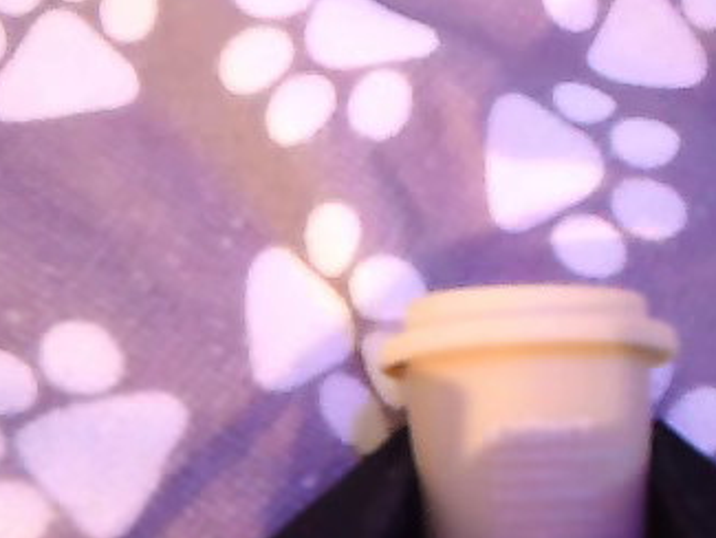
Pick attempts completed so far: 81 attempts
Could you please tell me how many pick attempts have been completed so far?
81 attempts
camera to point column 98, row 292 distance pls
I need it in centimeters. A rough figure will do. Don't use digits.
Fourteen centimetres
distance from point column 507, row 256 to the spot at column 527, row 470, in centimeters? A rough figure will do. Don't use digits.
Five centimetres
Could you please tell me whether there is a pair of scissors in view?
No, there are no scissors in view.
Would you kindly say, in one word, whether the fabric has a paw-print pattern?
Yes
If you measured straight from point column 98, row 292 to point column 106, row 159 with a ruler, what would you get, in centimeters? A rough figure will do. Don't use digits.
Two centimetres
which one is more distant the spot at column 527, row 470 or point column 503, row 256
Point column 503, row 256
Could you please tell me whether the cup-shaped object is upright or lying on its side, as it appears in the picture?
It appears upright in the picture, with its wider rim at the top.
